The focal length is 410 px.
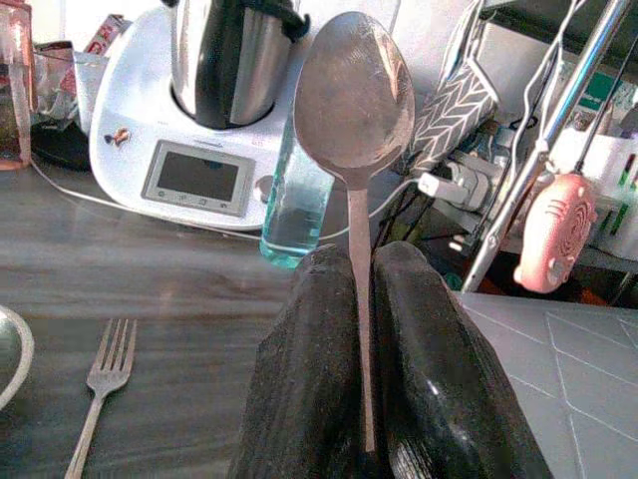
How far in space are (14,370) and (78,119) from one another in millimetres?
536

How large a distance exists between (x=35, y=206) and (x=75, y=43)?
35.6cm

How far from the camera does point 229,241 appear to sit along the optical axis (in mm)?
509

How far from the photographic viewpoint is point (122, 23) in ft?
2.21

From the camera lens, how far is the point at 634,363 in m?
0.47

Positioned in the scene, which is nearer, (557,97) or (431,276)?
(431,276)

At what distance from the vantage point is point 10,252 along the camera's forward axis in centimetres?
36.9

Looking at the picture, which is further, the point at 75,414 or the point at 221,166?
the point at 221,166

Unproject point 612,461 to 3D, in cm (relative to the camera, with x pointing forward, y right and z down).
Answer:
(30.7, 22.3, 17.4)

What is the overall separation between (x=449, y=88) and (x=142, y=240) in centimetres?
55.3

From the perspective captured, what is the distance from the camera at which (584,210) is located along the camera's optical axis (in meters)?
0.49

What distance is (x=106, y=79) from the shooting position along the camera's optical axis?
1.726 ft

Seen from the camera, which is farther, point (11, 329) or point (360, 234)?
point (11, 329)

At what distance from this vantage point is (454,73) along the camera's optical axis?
0.71m

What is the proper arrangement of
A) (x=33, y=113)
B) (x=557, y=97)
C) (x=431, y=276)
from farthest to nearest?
(x=33, y=113)
(x=557, y=97)
(x=431, y=276)

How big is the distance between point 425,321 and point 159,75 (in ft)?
1.95

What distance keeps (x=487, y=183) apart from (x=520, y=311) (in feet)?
0.67

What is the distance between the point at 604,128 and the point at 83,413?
758 millimetres

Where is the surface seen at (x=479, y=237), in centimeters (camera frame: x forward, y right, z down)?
(55.9, 22.3, 0.5)

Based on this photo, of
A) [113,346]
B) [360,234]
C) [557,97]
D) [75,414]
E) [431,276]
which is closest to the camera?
[431,276]

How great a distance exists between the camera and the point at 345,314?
68 mm

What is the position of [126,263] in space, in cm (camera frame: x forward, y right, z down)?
(39.9, -19.3, 3.1)

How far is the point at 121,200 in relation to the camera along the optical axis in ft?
1.57
